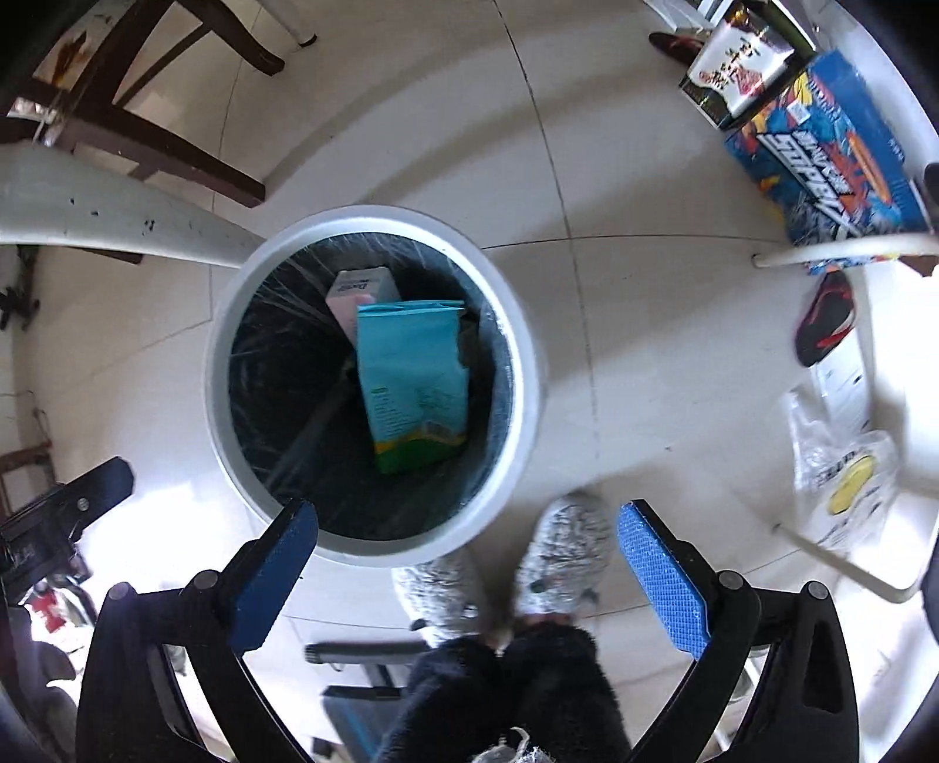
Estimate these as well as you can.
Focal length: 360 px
The teal packet is approximately 8.9 centimeters in width.
For the teal packet versus the round white trash bin, the deeper object is the teal packet.
In this image, the depth of the pale pink-and-white carton is roughly 25.4 centimeters.
Going straight from the teal packet @ (414, 375) to the round white trash bin @ (528, 364) covers 11.9 centimeters.
